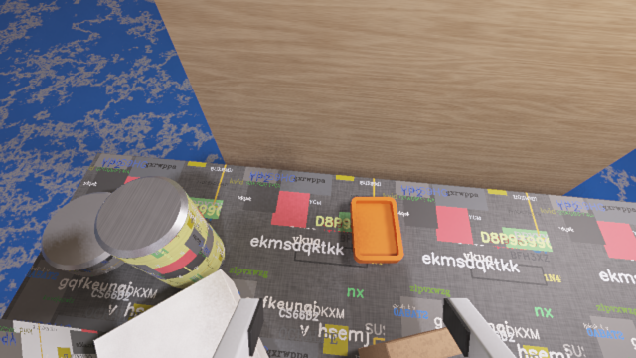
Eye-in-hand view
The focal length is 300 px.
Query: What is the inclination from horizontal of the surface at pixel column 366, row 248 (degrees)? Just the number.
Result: 0
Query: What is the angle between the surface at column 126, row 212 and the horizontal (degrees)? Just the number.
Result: 0
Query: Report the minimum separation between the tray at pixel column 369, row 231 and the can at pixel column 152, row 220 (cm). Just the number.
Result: 14
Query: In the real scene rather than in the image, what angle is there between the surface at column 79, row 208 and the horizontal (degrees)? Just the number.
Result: 0
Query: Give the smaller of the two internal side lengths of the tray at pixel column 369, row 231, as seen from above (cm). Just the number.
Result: 4
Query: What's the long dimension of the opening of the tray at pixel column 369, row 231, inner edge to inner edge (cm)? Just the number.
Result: 6
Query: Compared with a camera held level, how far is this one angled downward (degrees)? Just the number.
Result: 59
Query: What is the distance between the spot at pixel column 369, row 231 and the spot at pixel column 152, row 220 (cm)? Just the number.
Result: 22
